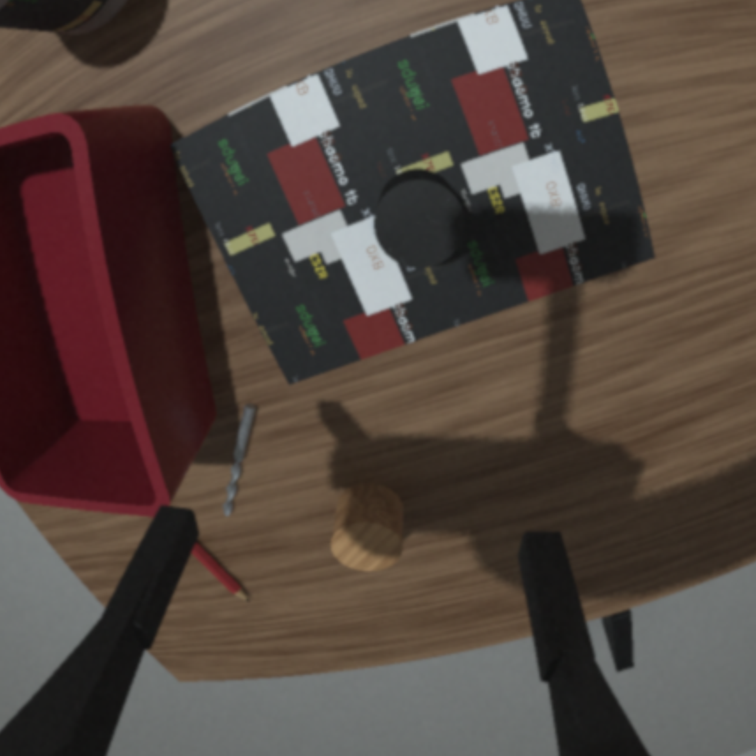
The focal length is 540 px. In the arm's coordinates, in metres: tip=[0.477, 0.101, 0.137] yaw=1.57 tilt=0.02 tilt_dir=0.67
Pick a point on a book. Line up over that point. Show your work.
Book: at (455, 120)
Spot straight below the gripper: (377, 344)
Error right in the picture ~ 0.028 m
Error up in the picture ~ 0.106 m
Picture right, in the arm's axes = (cos(yaw), sin(yaw)) = (cos(1.57), sin(1.57)) = (0.001, 1.000)
Picture up, in the arm's axes = (-sin(yaw), cos(yaw)) = (-1.000, 0.001)
Move = error right * picture right + error up * picture up = 0.028 * (0.001, 1.000) + 0.106 * (-1.000, 0.001) = (-0.106, 0.028) m
Goal = tip + move = (0.477, 0.101) + (-0.106, 0.028) = (0.371, 0.129) m
Length of the move = sqrt((-0.106)**2 + 0.028**2) = 0.110 m
Lined up already (within 0.02 m)? 0.110 >= 0.02, so no
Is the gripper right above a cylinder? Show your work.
Cylinder: at (418, 219)
Spot straight below the gripper: (377, 344)
Error right in the picture ~ 0.015 m
Error up in the picture ~ 0.072 m
Picture right, in the arm's axes = (cos(yaw), sin(yaw)) = (cos(1.57), sin(1.57)) = (0.001, 1.000)
Picture up, in the arm's axes = (-sin(yaw), cos(yaw)) = (-1.000, 0.001)
Move = error right * picture right + error up * picture up = 0.015 * (0.001, 1.000) + 0.072 * (-1.000, 0.001) = (-0.072, 0.015) m
Goal = tip + move = (0.477, 0.101) + (-0.072, 0.015) = (0.405, 0.116) m
Length of the move = sqrt((-0.072)**2 + 0.015**2) = 0.074 m
Lined up (within 0.02 m)? 0.074 >= 0.02, so no
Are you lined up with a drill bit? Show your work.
Drill bit: at (238, 453)
Spot straight below the gripper: (377, 344)
Error right in the picture ~ -0.073 m
Error up in the picture ~ -0.066 m
Picture right, in the arm's axes = (cos(yaw), sin(yaw)) = (cos(1.57), sin(1.57)) = (0.001, 1.000)
Picture up, in the arm's axes = (-sin(yaw), cos(yaw)) = (-1.000, 0.001)
Move = error right * picture right + error up * picture up = -0.073 * (0.001, 1.000) + (-0.066) * (-1.000, 0.001) = (0.066, -0.073) m
Goal = tip + move = (0.477, 0.101) + (0.066, -0.073) = (0.543, 0.028) m
Length of the move = sqrt(0.066**2 + (-0.073)**2) = 0.098 m
Lined up (within 0.02 m)? 0.098 >= 0.02, so no
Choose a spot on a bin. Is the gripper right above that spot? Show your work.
Bin: at (46, 305)
Spot straight below the gripper: (377, 344)
Error right in the picture ~ -0.179 m
Error up in the picture ~ 0.016 m
Picture right, in the arm's axes = (cos(yaw), sin(yaw)) = (cos(1.57), sin(1.57)) = (0.001, 1.000)
Picture up, in the arm's axes = (-sin(yaw), cos(yaw)) = (-1.000, 0.001)
Move = error right * picture right + error up * picture up = -0.179 * (0.001, 1.000) + 0.016 * (-1.000, 0.001) = (-0.016, -0.179) m
Goal = tip + move = (0.477, 0.101) + (-0.016, -0.179) = (0.461, -0.078) m
Length of the move = sqrt((-0.016)**2 + (-0.179)**2) = 0.180 m
Lined up (within 0.02 m)? 0.180 >= 0.02, so no
